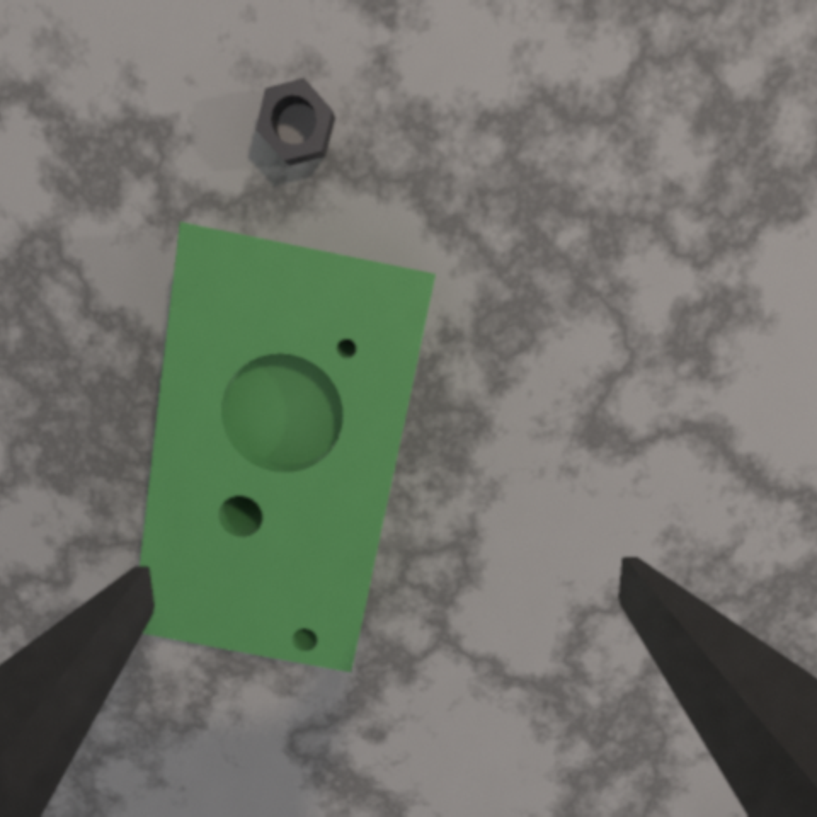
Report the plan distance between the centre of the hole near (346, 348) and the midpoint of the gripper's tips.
3.8 centimetres
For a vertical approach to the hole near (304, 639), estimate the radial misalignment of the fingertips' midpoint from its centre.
9.1 centimetres
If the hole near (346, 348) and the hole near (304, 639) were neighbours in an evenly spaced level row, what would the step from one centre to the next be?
12.0 centimetres
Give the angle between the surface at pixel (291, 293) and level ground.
0 degrees
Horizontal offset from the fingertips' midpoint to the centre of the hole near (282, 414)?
4.2 centimetres
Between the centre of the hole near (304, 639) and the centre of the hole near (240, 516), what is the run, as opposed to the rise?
5.8 centimetres
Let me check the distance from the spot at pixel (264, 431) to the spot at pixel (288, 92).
12.6 centimetres
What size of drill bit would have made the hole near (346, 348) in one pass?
0.7 centimetres
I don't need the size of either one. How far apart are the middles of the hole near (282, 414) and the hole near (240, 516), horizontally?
4.4 centimetres
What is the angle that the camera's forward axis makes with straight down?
13 degrees
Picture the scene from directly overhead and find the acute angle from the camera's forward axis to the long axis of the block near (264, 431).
16 degrees
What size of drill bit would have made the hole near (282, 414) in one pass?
4.6 centimetres
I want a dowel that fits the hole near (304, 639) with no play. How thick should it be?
1.1 centimetres
